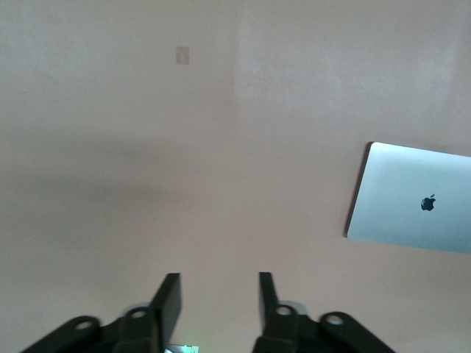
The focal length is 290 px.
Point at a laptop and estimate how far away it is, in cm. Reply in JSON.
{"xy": [413, 202], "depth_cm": 59.1}
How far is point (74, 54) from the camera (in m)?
0.508
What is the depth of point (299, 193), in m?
0.586
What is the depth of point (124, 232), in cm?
59.7
